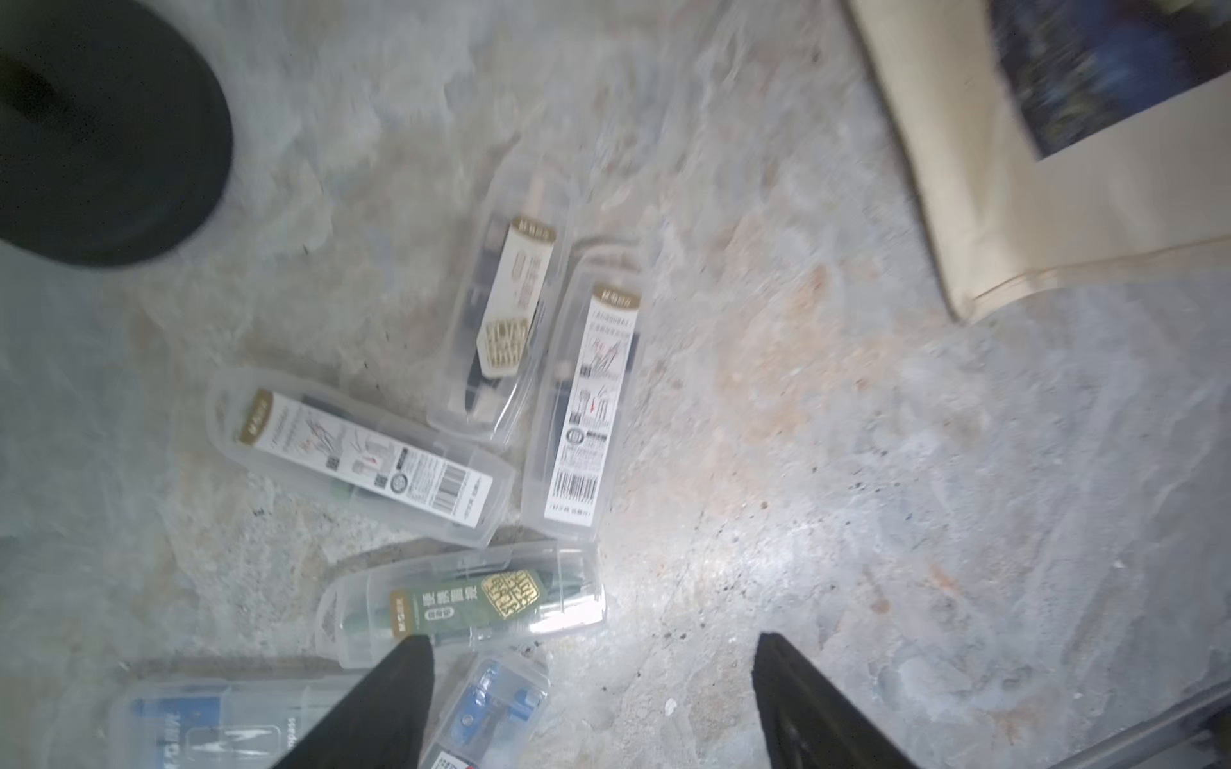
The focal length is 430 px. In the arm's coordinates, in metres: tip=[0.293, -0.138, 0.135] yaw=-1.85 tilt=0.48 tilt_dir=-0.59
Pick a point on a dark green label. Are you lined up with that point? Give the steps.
Dark green label: pixel (465, 606)
Where the gripper would land: (559, 503)
Offset right in the picture ≈ -0.047 m
Offset up in the picture ≈ -0.045 m
Picture right, in the arm's axes = (cos(yaw), sin(yaw)) = (cos(-1.85), sin(-1.85)) = (-0.276, -0.961)
Picture up, in the arm's axes = (-sin(yaw), cos(yaw)) = (0.961, -0.276)
Move = offset right * picture right + offset up * picture up = -0.047 * (-0.276, -0.961) + (-0.045) * (0.961, -0.276) = (-0.030, 0.058) m
New position = tip + move = (0.293, -0.138) + (-0.030, 0.058) = (0.263, -0.080) m
Distance to move = sqrt((-0.030)^2 + 0.058^2) = 0.065 m
Lined up (within 0.02 m)? 0.065 >= 0.02, so no
